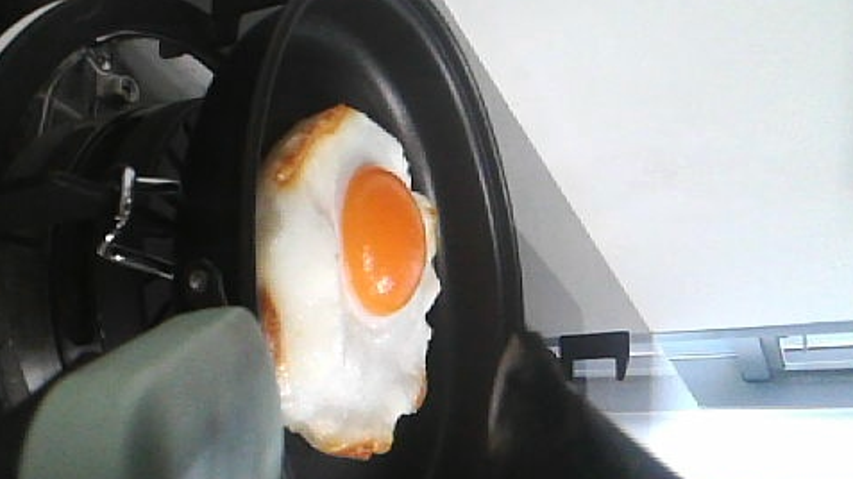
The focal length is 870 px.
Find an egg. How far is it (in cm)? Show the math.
Location: (344, 229)
Endpoints: (347, 106), (347, 456)
Span in the image = 456 - 106 = 350 px
Physical span ~ 9.2 cm
Distance from the camera = focal length * physical span / span in the image = 870 * 9.2 / 350 = 22.9 cm
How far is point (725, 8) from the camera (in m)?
0.546
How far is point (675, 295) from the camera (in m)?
1.071
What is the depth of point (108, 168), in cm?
22.4
